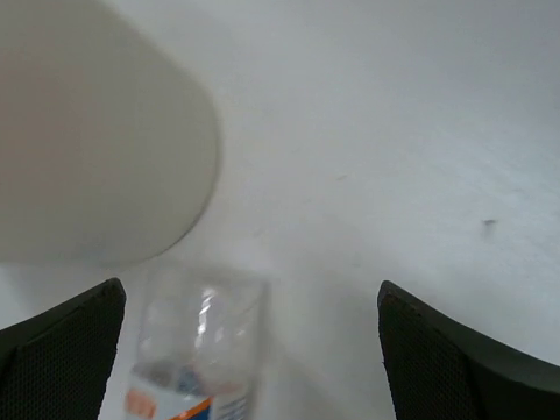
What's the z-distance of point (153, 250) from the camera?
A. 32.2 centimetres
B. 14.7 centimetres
A.
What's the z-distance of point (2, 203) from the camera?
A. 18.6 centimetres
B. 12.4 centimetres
A.
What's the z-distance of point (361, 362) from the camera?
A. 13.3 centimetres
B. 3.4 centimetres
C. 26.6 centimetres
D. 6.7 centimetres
C.
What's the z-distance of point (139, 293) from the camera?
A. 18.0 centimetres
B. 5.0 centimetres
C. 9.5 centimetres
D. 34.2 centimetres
D.
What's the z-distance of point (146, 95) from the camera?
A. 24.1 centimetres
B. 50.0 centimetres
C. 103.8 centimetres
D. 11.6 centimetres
A.
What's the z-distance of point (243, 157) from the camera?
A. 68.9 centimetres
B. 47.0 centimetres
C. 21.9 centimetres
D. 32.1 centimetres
D.
